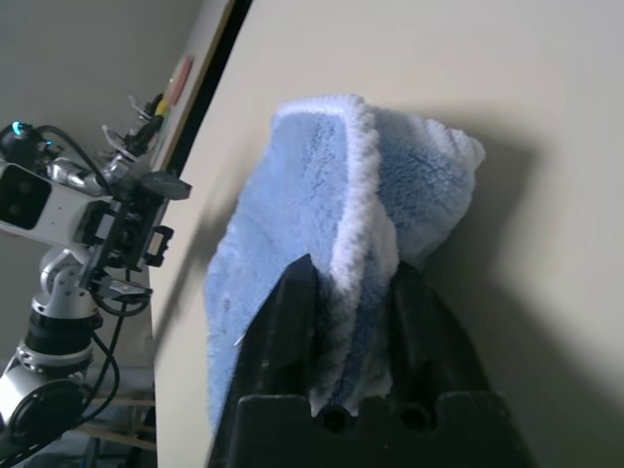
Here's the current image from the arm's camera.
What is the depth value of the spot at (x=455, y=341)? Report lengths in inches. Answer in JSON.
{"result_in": 3}
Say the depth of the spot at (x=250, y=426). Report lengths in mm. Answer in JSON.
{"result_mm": 59}
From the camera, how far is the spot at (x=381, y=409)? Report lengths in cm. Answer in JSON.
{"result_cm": 6}
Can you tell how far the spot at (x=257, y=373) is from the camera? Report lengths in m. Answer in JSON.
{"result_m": 0.07}
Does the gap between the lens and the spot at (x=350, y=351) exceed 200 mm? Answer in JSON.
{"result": false}
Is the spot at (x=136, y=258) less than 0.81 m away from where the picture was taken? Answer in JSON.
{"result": true}
